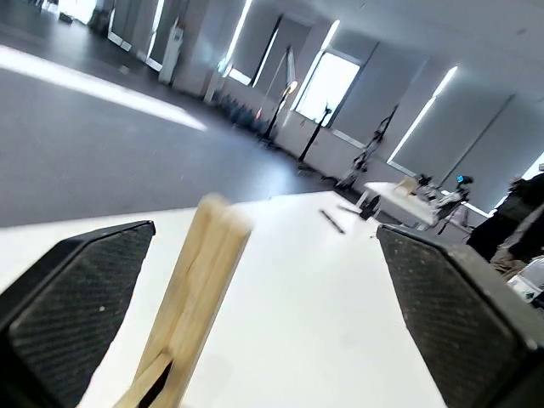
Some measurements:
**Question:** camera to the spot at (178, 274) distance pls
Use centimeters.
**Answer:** I'd say 13.4 cm.

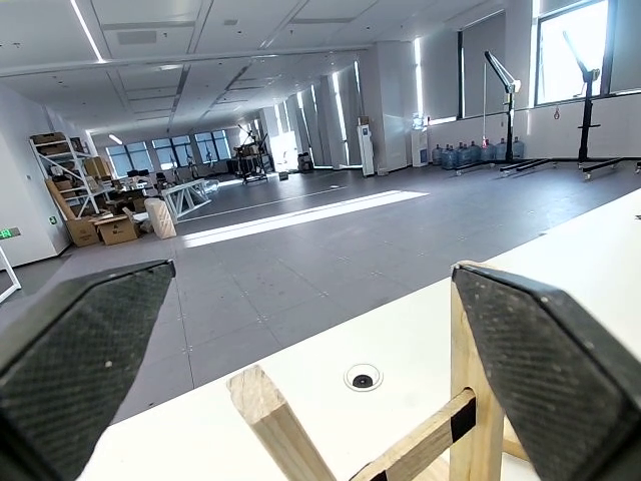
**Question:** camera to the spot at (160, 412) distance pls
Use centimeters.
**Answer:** I'd say 44.6 cm.

